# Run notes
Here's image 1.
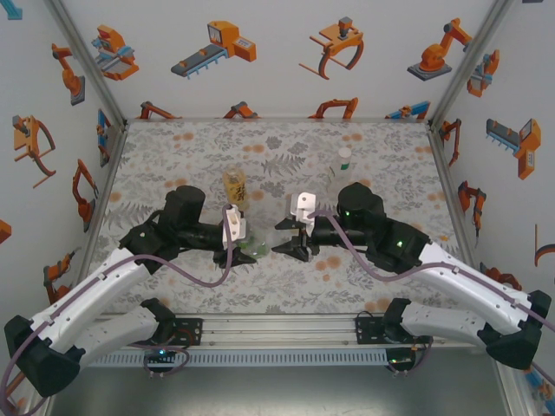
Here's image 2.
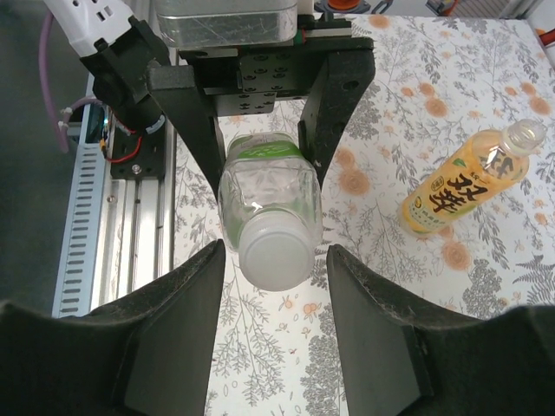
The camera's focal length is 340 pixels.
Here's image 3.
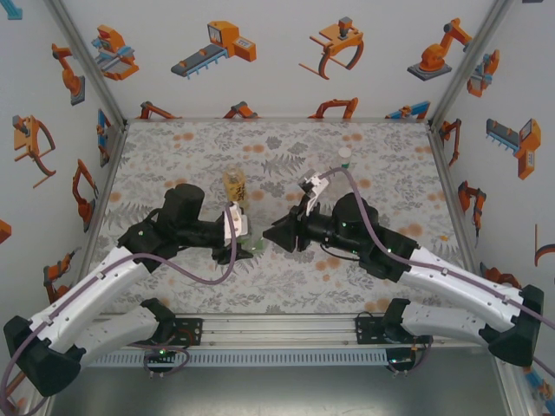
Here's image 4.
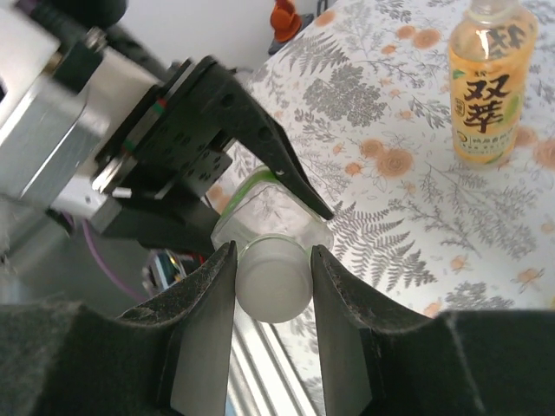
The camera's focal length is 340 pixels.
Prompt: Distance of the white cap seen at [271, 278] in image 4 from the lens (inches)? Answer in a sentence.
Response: The distance between the lens and the white cap seen at [271, 278] in image 4 is 5 inches.

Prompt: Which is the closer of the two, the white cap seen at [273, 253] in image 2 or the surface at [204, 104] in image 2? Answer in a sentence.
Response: Between the white cap seen at [273, 253] in image 2 and the surface at [204, 104] in image 2, the one closer to the camera is the white cap seen at [273, 253] in image 2.

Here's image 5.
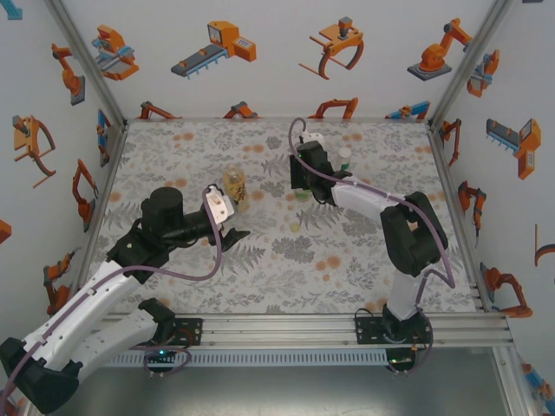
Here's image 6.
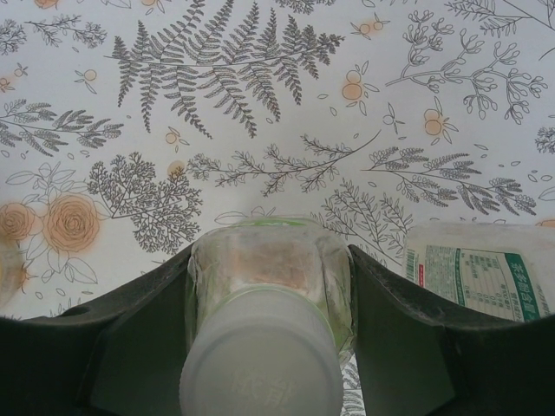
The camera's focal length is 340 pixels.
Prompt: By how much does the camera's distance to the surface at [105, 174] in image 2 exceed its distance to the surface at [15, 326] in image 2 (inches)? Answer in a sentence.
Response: From the viewpoint, the surface at [105, 174] in image 2 is farther than the surface at [15, 326] in image 2 by approximately 17 inches.

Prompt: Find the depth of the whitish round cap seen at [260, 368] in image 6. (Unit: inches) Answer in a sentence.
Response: The z-distance from the camera to the whitish round cap seen at [260, 368] in image 6 is 3 inches.

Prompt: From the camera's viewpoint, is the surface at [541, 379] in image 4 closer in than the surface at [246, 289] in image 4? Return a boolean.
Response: true

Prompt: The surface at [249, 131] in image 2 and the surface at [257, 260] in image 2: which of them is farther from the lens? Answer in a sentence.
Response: Of the surface at [249, 131] in image 2 and the surface at [257, 260] in image 2, the camera is farther from the surface at [249, 131] in image 2.

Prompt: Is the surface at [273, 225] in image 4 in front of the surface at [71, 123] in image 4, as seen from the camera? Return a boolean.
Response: false

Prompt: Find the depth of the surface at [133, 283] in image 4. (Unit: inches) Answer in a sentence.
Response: From the lens, the surface at [133, 283] in image 4 is about 23 inches away.

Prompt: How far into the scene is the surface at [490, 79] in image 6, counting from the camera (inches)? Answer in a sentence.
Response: The surface at [490, 79] in image 6 has a depth from the camera of 9 inches.

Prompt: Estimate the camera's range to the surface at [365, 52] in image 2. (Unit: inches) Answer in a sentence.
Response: The surface at [365, 52] in image 2 lies at roughly 6 inches from the camera.

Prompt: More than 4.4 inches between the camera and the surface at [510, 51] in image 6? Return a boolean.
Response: true

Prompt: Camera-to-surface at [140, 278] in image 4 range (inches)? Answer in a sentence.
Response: The camera sees the surface at [140, 278] in image 4 at a depth of 23 inches.

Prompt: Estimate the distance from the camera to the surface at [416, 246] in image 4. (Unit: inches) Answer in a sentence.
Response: The z-distance from the camera to the surface at [416, 246] in image 4 is 16 inches.

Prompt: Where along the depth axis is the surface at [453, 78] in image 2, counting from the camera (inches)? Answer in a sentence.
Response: From where the picture was taken, the surface at [453, 78] in image 2 is about 24 inches away.

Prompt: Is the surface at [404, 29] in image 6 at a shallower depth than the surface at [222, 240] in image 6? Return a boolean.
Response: false

